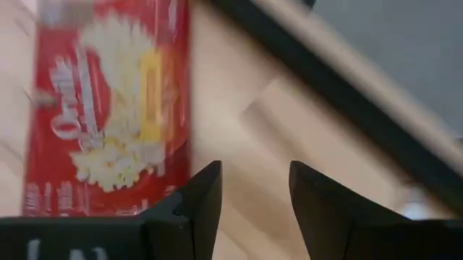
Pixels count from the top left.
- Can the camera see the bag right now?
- Yep
